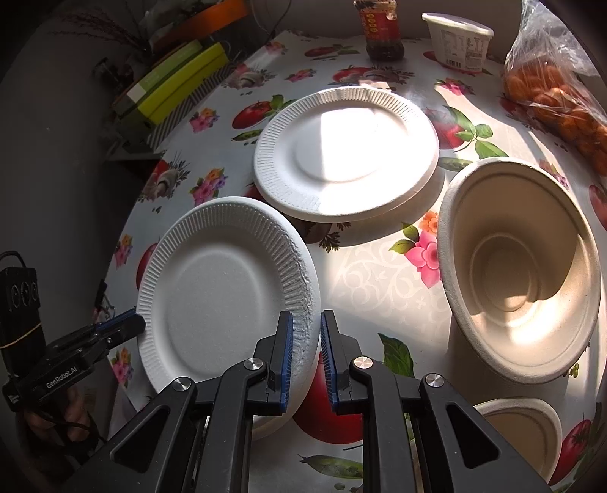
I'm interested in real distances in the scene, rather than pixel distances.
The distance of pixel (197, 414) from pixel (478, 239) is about 18 centimeters.
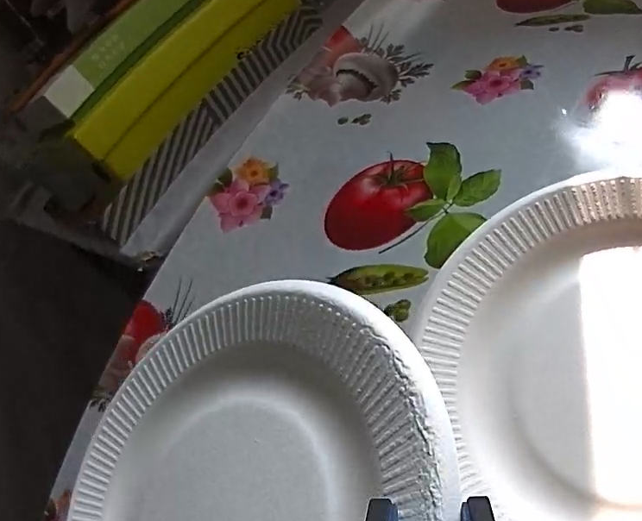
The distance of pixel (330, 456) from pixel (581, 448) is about 9 centimeters.
